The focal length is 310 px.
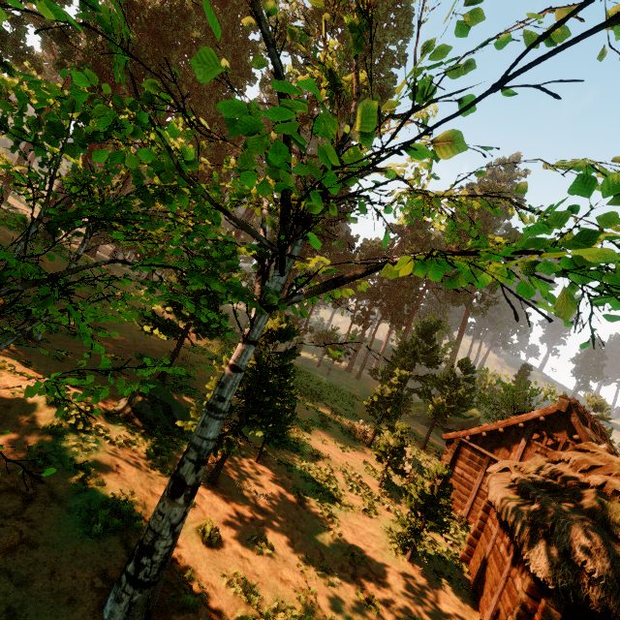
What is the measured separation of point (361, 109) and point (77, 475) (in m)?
9.88

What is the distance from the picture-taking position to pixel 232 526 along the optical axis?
9211 mm

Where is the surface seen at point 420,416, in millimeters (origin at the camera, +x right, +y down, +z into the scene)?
(15419, 14746, 43094)

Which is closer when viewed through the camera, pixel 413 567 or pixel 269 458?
pixel 413 567

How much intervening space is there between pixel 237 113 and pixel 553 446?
101 ft

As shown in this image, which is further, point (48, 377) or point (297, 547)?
point (297, 547)

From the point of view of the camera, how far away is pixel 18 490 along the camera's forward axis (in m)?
6.73

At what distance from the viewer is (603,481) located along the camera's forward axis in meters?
8.52

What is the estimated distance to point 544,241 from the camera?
497cm

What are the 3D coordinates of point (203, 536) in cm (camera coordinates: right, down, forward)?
(-277, 591, 810)

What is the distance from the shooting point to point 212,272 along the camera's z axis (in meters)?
3.93

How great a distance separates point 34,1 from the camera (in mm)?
3236

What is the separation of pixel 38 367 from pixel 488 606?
17846 millimetres

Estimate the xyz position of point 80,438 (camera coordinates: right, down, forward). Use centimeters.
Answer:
(-653, 366, 884)

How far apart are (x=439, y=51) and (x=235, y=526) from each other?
39.0 feet

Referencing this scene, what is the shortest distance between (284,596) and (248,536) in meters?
1.88

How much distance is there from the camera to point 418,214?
36.3 ft

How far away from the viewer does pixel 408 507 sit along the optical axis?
11.5 meters

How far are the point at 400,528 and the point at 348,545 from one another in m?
3.70

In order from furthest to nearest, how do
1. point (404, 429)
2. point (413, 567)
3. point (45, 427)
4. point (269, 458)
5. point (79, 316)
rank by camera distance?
1. point (404, 429)
2. point (269, 458)
3. point (413, 567)
4. point (45, 427)
5. point (79, 316)

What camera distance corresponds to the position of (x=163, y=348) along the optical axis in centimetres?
2295

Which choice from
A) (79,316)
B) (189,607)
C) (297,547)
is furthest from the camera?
(297,547)
